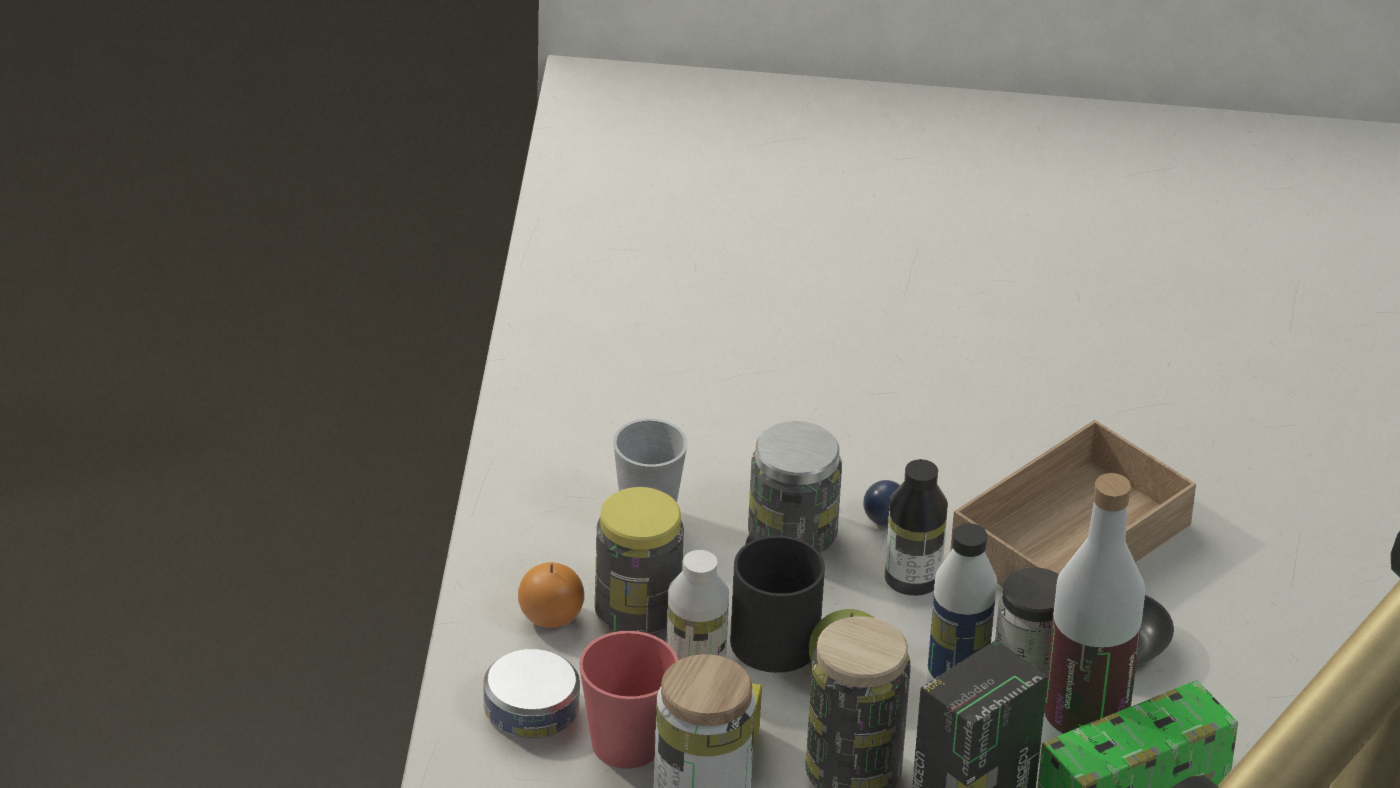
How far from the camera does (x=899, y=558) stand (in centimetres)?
434.2

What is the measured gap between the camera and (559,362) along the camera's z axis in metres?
4.606

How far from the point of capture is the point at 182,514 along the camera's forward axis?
5.473 metres

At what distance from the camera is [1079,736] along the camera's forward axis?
409.6 cm

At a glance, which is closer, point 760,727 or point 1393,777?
point 1393,777

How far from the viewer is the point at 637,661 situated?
4185 millimetres

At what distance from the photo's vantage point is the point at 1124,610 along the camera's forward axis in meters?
4.077

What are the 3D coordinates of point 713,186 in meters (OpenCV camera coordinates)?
(0.014, -0.210, 4.831)

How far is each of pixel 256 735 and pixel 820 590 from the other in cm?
113.4

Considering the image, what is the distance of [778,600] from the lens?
166.26 inches

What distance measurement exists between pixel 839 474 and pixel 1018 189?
23.30 inches

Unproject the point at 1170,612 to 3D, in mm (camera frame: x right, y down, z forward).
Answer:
(429, 199, 4358)

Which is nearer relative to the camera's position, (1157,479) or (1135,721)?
(1135,721)

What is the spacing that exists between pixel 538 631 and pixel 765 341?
0.473m

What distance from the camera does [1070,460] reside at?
4.486 metres

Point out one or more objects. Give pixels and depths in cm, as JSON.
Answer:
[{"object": "bottle", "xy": [916, 530], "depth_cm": 431.4}, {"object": "can", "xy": [531, 693], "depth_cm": 419.6}]

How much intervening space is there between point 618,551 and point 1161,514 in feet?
1.712

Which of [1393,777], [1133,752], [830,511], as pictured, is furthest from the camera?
[830,511]
